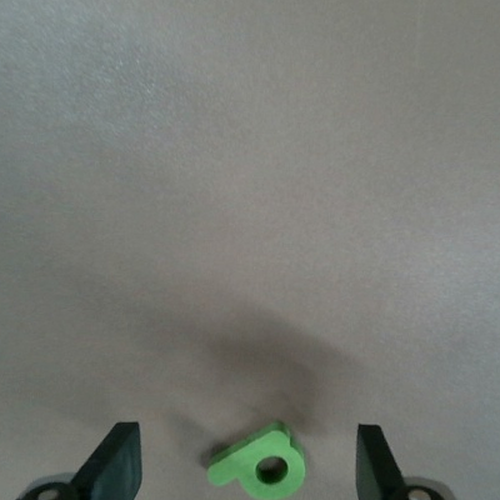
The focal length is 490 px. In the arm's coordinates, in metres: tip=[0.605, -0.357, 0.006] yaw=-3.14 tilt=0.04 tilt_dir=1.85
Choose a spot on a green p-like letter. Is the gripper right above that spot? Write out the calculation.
Green p-like letter: at (266, 460)
Where the gripper would land: (247, 456)
Offset right in the image ≈ 0.006 m
Offset up in the image ≈ -0.005 m
Image right, in the arm's axes = (cos(yaw), sin(yaw)) = (cos(-3.14), sin(-3.14)) = (-1.000, -0.002)
Image up, in the arm's axes = (-sin(yaw), cos(yaw)) = (0.002, -1.000)
Move = offset right × image right + offset up × image up = 0.006 × (-1.000, -0.002) + (-0.005) × (0.002, -1.000) = (-0.006, 0.005) m
New position = tip + move = (0.605, -0.357) + (-0.006, 0.005) = (0.599, -0.352) m
Distance to move = √((-0.006)² + 0.005²) = 0.008 m
Lined up (within 0.02 m)? 0.008 < 0.02, so yes
